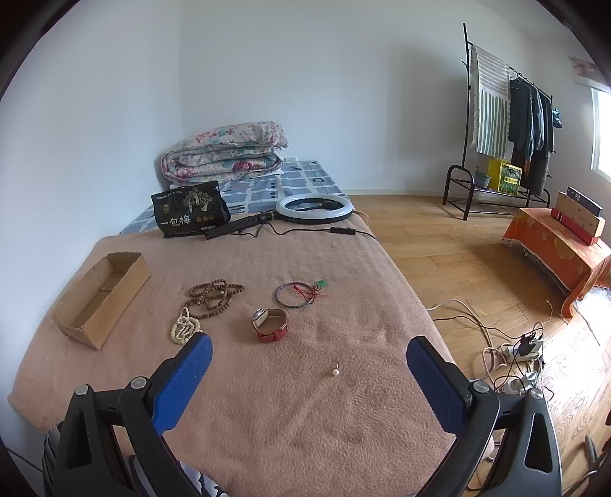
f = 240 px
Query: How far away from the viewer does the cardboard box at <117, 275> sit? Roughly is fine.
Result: Its depth is about 49 cm.
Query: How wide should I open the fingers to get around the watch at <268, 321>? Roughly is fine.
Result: 6 cm, roughly.
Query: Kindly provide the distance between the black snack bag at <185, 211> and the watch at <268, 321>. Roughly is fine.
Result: Close to 46 cm.
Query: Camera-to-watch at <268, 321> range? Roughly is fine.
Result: Estimated at 38 cm.
